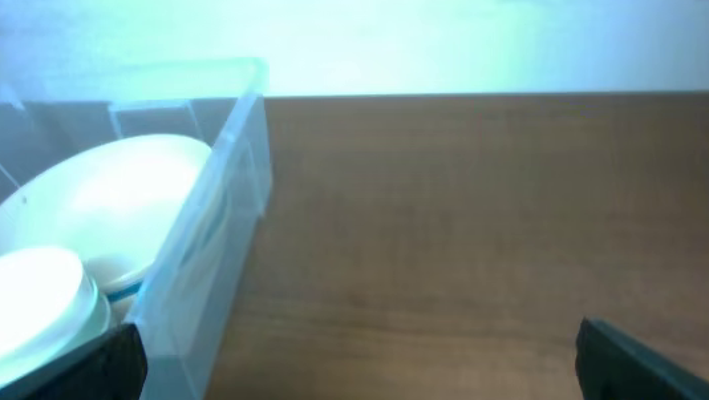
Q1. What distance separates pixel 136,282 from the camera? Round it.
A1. I'd estimate 29 cm.

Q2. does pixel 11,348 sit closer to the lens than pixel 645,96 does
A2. Yes.

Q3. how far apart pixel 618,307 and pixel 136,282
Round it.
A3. My estimate is 35 cm.

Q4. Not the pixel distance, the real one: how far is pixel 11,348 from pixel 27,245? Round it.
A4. Close to 22 cm.

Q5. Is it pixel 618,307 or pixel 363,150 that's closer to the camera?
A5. That's pixel 618,307.

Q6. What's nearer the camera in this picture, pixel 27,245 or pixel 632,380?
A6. Going with pixel 632,380.

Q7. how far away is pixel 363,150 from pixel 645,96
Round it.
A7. Best guess: 40 cm.

